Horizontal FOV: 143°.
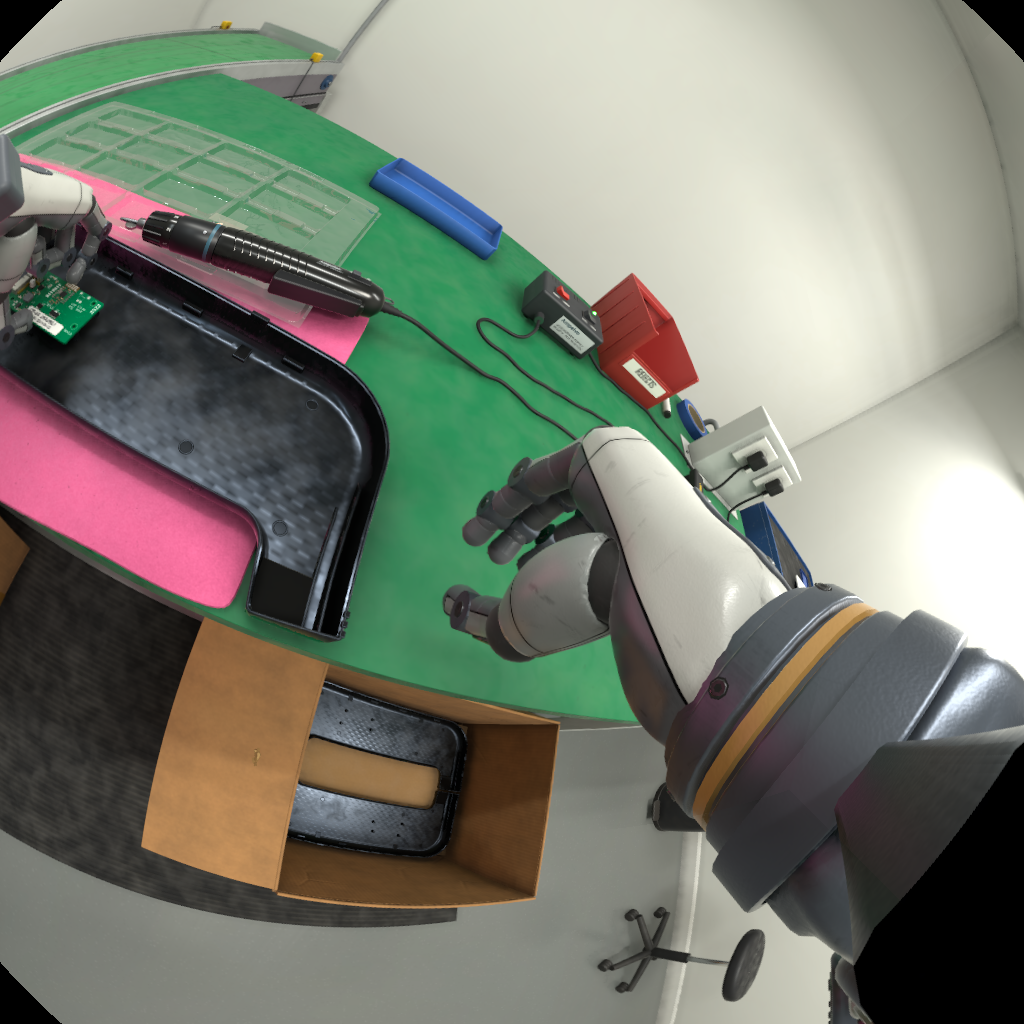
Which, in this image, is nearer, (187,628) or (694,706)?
(694,706)

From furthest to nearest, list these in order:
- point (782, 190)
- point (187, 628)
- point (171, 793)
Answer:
point (782, 190) → point (187, 628) → point (171, 793)

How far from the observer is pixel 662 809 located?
4.509 feet

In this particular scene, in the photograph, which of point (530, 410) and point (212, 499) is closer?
point (212, 499)

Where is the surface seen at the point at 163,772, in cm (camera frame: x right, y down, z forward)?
(-46.7, 34.9, 32.8)

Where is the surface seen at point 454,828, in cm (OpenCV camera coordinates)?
(-15.0, 82.4, 84.2)

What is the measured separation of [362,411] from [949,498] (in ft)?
7.54

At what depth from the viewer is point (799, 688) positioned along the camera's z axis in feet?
0.16

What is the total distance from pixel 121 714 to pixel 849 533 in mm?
2696

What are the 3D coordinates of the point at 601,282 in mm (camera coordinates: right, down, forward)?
(347, -890, 1399)

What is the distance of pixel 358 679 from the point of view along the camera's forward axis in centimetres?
72.9

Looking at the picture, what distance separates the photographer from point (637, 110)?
2.668ft

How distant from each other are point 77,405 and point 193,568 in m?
0.14

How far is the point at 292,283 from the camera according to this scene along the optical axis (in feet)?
0.85

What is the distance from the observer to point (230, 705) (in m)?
0.44

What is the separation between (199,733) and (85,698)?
0.47 metres

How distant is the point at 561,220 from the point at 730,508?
1128 millimetres

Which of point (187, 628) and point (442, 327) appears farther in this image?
point (187, 628)

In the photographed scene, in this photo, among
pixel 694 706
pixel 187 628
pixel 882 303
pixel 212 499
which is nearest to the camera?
pixel 694 706

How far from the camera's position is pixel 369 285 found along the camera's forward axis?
0.30 m

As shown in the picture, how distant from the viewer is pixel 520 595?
11.2 centimetres

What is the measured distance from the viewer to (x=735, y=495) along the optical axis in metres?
0.89

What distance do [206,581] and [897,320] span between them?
2395 millimetres
